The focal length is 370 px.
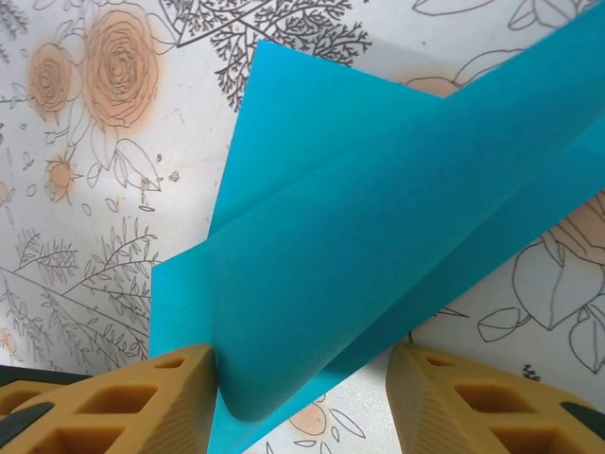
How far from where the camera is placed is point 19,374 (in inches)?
5.09

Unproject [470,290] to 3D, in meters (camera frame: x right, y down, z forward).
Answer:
(0.037, 0.014, 0.083)

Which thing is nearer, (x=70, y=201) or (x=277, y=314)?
(x=277, y=314)

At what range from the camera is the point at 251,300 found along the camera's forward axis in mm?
92

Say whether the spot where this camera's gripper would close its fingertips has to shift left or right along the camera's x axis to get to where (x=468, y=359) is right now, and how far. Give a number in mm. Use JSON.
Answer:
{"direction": "right", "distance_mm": 35}

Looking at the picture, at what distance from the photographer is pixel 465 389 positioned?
0.236 ft

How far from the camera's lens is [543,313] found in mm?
77

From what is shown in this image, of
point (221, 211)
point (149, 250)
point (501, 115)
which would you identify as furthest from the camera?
point (149, 250)

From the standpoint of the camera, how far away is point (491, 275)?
0.081 m

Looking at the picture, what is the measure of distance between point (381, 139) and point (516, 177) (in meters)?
0.026

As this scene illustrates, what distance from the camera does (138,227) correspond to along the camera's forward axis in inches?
5.22

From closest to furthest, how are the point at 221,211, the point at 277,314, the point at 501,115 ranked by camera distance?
the point at 501,115, the point at 277,314, the point at 221,211

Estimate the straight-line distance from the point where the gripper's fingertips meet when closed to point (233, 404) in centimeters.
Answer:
2.2

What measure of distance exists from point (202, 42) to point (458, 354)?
0.359 feet

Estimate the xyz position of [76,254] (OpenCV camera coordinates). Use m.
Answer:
(-0.094, 0.012, 0.153)

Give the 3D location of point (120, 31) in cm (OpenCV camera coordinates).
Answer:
(-6.2, -6.6, 12.5)

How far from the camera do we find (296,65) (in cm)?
9.2

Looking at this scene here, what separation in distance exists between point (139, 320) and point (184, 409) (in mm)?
78

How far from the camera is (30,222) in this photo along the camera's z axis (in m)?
0.166

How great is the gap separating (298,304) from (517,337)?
0.157ft

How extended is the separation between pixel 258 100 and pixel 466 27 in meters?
0.051

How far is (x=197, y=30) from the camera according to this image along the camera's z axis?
4.34 inches

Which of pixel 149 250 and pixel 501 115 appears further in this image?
pixel 149 250

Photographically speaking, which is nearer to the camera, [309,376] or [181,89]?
[309,376]

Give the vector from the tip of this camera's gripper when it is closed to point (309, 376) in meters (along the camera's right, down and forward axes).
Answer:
(0.001, 0.003, -0.003)

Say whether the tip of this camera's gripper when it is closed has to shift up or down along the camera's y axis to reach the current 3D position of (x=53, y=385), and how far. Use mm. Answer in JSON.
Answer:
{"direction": "down", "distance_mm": 22}

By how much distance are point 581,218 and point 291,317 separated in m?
0.063
